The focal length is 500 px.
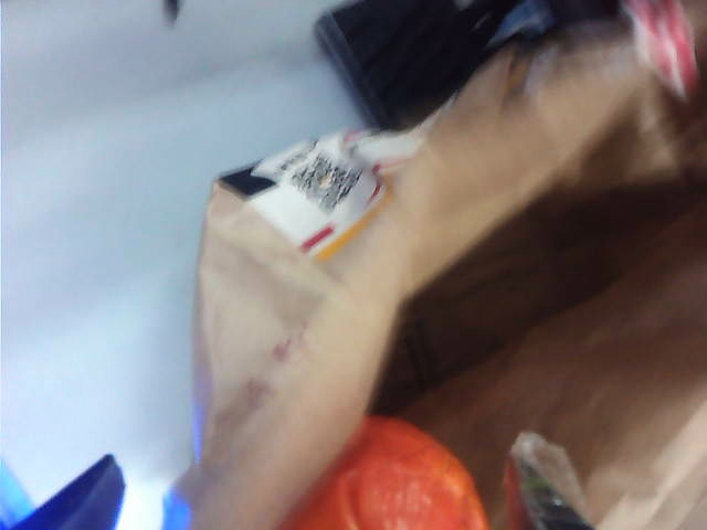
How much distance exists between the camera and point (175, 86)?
0.34m

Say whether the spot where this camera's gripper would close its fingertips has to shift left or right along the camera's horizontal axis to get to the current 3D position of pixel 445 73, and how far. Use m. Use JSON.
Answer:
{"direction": "right", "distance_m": 0.078}

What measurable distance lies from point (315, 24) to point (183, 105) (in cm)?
13.0

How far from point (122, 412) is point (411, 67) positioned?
0.32 m

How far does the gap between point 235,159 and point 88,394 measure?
0.17m

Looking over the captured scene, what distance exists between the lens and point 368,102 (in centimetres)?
39.1

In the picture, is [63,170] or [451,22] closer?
[63,170]

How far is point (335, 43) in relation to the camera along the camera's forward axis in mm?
384

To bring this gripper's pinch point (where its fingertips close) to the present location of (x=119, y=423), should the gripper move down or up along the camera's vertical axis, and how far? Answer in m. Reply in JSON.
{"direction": "down", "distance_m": 0.056}

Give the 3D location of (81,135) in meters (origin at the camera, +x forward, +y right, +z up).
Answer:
(0.303, -0.167, 0.077)

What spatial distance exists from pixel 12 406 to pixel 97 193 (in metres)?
0.13

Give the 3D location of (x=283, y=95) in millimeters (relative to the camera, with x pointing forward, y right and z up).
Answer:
(374, -57, 125)

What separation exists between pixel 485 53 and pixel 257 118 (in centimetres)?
20.3

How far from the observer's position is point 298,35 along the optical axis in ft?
1.27

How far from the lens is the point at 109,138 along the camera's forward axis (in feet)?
1.02

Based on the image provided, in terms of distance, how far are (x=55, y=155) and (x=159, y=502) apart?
21.3 cm

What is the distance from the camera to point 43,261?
0.936 feet

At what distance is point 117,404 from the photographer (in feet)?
0.96

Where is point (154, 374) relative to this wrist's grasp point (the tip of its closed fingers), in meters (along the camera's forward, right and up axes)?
(0.210, -0.116, -0.030)

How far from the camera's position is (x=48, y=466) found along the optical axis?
10.72 inches

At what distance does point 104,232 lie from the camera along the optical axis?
0.994 feet

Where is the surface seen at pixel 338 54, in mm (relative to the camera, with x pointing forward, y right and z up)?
(387, -16, 160)

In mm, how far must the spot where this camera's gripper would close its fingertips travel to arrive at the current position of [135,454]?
245
